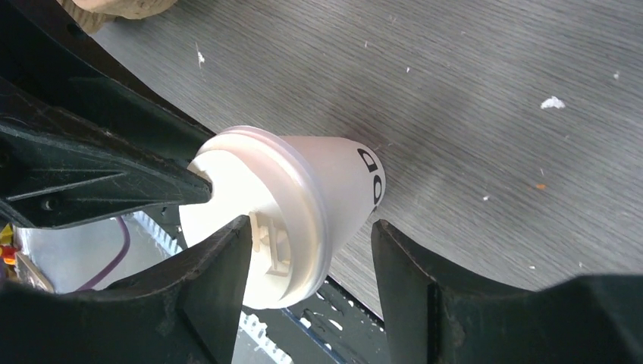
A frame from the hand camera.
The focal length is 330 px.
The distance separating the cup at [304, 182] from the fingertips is 1 inch.
